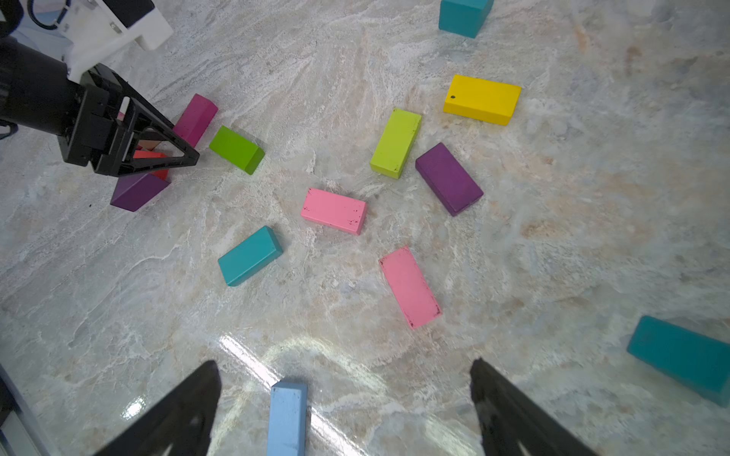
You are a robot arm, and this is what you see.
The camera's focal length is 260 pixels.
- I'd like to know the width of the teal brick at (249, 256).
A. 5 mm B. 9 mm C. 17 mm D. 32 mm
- D.
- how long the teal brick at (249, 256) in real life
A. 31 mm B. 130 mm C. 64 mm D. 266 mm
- C.
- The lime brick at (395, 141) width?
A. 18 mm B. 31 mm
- B.
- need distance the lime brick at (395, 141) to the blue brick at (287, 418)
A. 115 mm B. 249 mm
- B.
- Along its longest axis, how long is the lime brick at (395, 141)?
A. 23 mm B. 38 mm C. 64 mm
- C.
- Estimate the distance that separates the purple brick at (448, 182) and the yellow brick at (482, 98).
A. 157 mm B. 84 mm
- B.
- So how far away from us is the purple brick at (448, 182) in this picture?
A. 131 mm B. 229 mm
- B.
